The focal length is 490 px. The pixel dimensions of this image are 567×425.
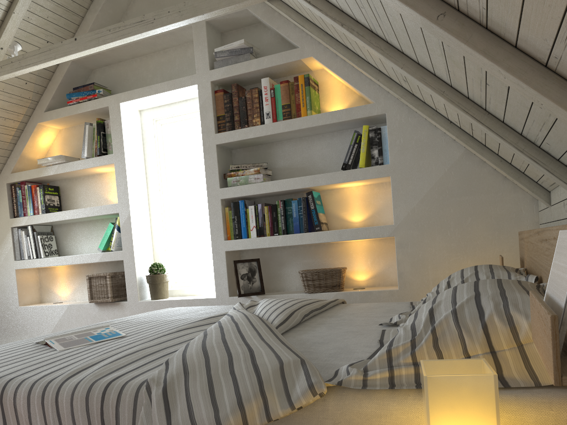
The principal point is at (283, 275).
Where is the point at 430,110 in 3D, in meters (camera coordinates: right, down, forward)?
(0.61, -0.69, 2.04)

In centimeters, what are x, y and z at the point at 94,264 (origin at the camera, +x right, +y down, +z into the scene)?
(-142, -8, 367)

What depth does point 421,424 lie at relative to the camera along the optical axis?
82 centimetres

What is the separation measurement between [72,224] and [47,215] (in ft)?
0.70

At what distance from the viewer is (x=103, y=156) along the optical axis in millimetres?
3309

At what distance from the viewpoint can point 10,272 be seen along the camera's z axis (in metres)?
3.73

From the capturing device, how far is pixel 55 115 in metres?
3.45

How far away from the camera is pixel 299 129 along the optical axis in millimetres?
2767

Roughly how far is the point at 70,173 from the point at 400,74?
8.45ft

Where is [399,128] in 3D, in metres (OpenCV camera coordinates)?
(0.61, -0.77, 2.56)

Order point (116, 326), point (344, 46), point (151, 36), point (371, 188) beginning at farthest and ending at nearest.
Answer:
point (151, 36) > point (371, 188) > point (344, 46) > point (116, 326)

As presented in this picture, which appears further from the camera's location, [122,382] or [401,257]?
[401,257]

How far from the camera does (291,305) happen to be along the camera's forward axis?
1812mm

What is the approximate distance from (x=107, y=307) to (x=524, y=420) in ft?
10.1

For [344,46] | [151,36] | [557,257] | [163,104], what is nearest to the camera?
[557,257]

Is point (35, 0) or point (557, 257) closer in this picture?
point (557, 257)

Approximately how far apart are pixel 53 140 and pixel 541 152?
3.50 m

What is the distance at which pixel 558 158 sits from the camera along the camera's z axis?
1335 mm

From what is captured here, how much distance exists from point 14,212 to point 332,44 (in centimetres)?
278

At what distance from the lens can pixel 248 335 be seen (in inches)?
46.6

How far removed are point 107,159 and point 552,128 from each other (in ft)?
9.40

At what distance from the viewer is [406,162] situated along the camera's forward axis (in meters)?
2.56

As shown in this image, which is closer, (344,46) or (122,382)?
(122,382)
